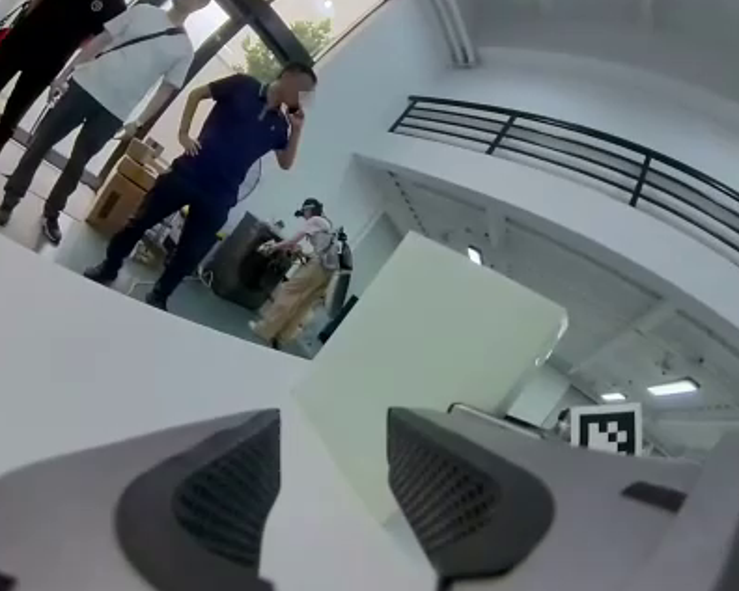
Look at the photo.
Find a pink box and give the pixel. not in frame
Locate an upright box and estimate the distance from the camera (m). (x=430, y=342), 0.34 m
